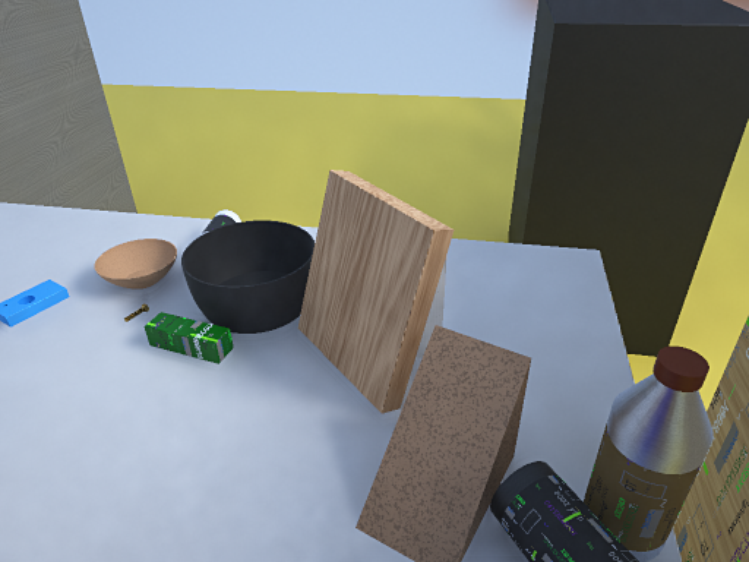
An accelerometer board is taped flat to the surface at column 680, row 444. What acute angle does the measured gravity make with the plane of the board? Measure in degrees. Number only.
29
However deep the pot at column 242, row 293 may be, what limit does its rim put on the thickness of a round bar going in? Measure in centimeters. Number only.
15.7
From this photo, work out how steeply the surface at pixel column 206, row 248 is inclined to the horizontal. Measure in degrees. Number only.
87
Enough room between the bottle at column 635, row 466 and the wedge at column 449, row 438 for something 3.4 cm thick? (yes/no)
yes
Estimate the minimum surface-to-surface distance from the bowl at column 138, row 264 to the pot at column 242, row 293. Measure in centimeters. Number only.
4.7
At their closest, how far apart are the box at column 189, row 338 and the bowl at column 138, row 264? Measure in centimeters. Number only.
8.1
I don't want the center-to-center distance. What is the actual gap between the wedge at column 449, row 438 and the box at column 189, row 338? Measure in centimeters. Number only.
24.1
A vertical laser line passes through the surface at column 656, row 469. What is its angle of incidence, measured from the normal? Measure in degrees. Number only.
90
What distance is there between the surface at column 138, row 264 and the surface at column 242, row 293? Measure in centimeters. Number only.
25.8
